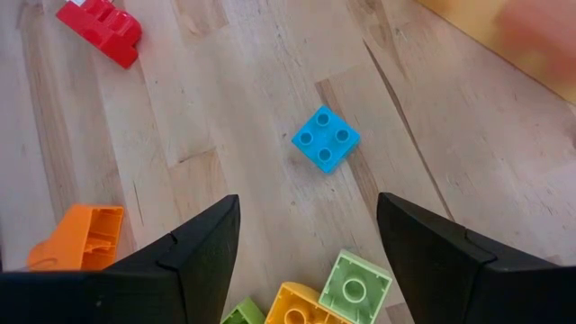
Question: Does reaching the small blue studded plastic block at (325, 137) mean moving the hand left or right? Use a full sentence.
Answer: With respect to the fingers, the small blue studded plastic block at (325, 137) is located on the right.

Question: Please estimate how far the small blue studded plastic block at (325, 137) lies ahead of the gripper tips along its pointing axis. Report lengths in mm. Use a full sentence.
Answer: Along where the gripper points, the separation between its tips and the small blue studded plastic block at (325, 137) is 82 mm.

